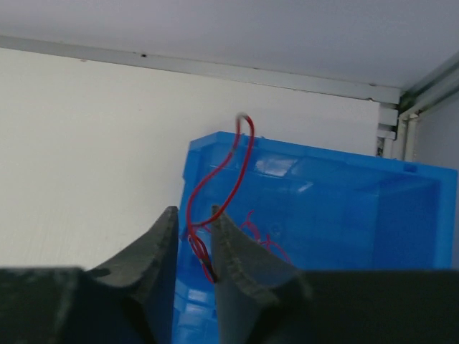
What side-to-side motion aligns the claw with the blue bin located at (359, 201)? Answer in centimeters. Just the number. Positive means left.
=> -19.9
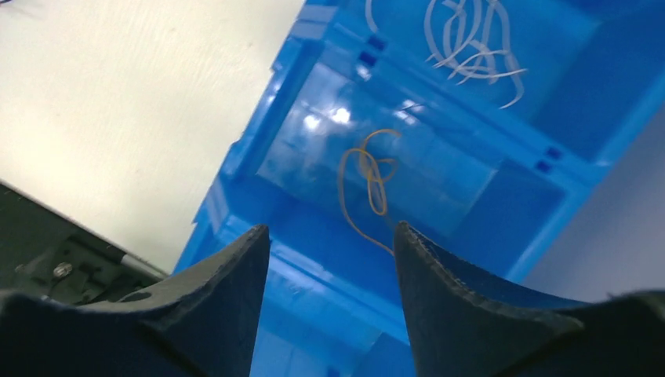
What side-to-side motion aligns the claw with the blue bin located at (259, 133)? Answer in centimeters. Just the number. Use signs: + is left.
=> 6.0
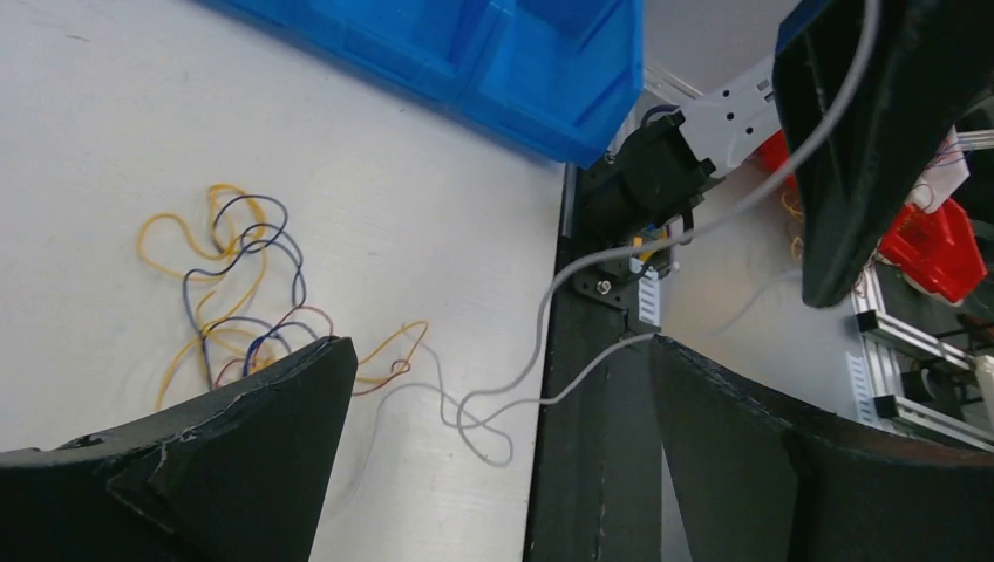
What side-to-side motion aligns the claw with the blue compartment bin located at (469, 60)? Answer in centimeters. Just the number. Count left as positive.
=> 3.4
